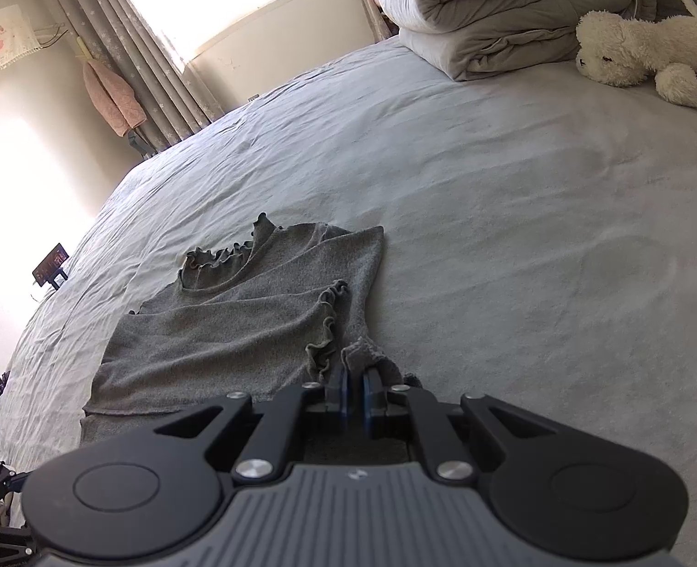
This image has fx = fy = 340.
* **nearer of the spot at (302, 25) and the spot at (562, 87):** The spot at (562, 87).
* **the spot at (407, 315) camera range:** 8.7 inches.
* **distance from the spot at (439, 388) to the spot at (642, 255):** 6.4 inches.
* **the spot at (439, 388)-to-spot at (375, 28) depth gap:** 60.7 inches.
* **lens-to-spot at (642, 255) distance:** 6.4 inches.
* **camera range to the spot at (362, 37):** 71.9 inches.
